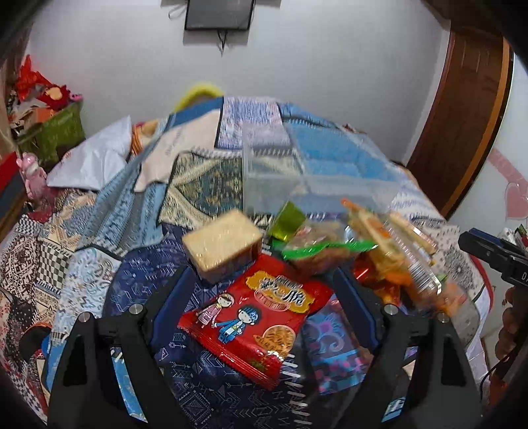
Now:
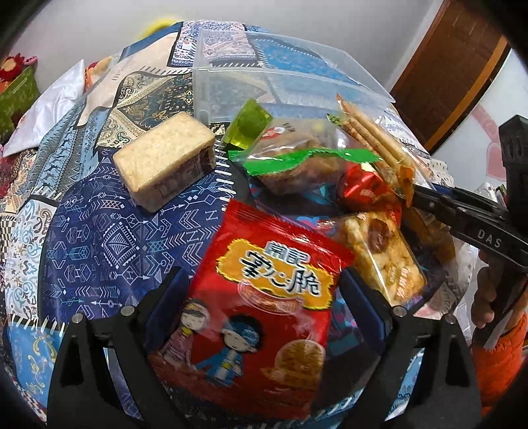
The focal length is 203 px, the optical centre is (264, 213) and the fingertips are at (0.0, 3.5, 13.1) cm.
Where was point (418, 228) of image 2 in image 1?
[413, 295]
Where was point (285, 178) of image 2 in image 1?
[310, 262]
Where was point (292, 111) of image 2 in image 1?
[320, 202]
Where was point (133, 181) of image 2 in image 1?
[202, 262]
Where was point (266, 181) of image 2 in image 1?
[297, 264]
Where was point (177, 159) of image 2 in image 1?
[236, 250]
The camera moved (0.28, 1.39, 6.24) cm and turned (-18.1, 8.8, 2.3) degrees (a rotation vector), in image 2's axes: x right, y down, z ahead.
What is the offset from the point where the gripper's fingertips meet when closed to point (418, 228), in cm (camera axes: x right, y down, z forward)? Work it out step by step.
Same point in image 1: (413, 295)
Lens distortion: too large to triangulate
Depth ≈ 14.1 cm
Right of the camera ≈ 13.6 cm
Down from the camera ≈ 1.3 cm
From the fingertips = (right, down, depth) − fingertips = (13.6, 1.3, 14.1) − (0.0, 3.5, 13.1) = (13.6, -2.2, 1.0) cm
Between the fingers? no
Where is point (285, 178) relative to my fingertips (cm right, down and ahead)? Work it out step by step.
Same point in image 1: (310, 262)
Lens distortion: too large to triangulate
Depth ≈ 12.9 cm
Right of the camera = (x − centre x) × depth / focal length = (285 − 264) × 12.9 / 203 = 1.3 cm
Down from the camera = (y − centre y) × depth / focal length = (178 − 213) × 12.9 / 203 = -2.2 cm
From the fingertips = (right, down, depth) − fingertips = (1.3, -2.2, 12.9) − (0.0, 3.5, 13.1) = (1.3, -5.7, -0.2) cm
Between the fingers? no
